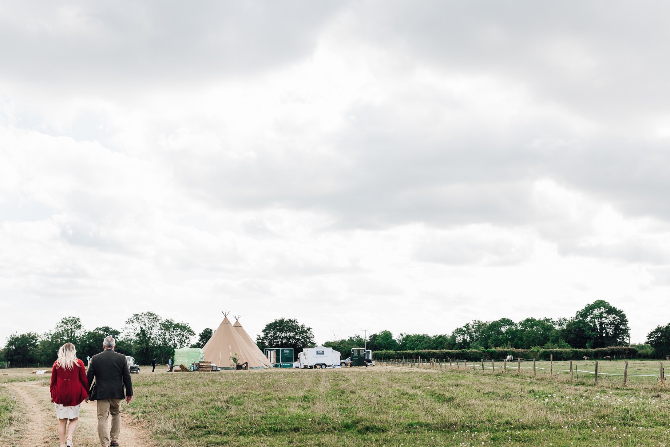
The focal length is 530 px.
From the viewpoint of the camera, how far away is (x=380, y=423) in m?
12.4

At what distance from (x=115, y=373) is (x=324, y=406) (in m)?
6.58

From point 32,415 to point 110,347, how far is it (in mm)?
7548

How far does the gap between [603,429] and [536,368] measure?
36457 millimetres

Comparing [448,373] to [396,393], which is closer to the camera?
[396,393]

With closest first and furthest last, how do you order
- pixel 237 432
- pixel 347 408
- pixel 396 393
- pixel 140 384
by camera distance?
pixel 237 432 → pixel 347 408 → pixel 396 393 → pixel 140 384

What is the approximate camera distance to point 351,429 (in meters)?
12.1

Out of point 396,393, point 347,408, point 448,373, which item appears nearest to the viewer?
point 347,408

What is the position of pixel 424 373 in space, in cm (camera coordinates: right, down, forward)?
(615, 1039, 3673)

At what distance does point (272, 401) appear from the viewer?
1740cm

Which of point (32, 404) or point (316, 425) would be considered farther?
point (32, 404)

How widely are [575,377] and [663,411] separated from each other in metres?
16.7

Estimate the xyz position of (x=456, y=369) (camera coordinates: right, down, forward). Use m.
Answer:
(10.25, 12.32, 44.89)

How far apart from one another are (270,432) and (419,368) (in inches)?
1726

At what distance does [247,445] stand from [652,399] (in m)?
13.9

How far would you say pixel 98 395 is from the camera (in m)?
10.4

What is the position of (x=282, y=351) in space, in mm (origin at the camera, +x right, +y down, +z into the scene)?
(-6962, 17028, 71159)

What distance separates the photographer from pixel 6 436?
462 inches

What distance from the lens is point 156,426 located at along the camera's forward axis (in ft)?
42.5

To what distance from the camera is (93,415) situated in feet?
54.0

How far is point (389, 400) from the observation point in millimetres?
16872

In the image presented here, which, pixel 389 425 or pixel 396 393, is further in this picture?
pixel 396 393

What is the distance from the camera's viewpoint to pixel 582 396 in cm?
1803
